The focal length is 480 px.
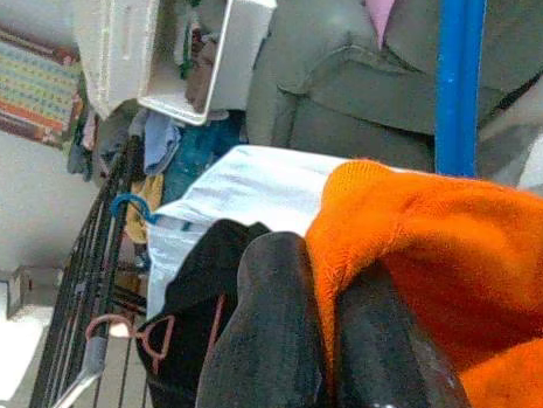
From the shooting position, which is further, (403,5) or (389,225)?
(403,5)

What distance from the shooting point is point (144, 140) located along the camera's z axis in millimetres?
1416

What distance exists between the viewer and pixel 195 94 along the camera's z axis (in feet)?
4.10

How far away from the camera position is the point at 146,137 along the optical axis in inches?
55.44

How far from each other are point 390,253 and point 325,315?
1.6 cm

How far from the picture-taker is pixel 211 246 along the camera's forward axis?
2.395 ft

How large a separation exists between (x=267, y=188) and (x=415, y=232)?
0.81 meters

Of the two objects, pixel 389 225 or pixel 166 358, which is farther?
pixel 166 358

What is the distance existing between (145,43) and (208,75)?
0.17m

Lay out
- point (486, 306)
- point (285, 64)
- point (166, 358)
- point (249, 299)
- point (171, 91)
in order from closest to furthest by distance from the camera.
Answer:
1. point (249, 299)
2. point (486, 306)
3. point (166, 358)
4. point (285, 64)
5. point (171, 91)

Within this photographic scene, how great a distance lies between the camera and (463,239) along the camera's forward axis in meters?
0.08

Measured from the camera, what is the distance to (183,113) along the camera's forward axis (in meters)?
1.25

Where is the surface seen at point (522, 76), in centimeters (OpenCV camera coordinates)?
(53.6, -27.1, 100.8)

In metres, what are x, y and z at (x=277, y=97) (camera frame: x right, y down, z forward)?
(0.013, -0.236, 1.073)

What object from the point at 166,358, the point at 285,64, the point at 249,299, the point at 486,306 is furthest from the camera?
the point at 285,64

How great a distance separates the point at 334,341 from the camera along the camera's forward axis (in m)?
0.07

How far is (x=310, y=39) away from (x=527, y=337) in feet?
3.10

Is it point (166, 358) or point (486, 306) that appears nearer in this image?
point (486, 306)

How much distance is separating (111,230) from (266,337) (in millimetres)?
817

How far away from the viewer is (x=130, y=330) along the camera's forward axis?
71.4cm

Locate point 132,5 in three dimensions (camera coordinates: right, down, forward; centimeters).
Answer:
(-32.5, -46.2, 112.9)

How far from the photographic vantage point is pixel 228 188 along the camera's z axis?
88.2 cm

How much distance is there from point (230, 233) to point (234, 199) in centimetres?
15.5
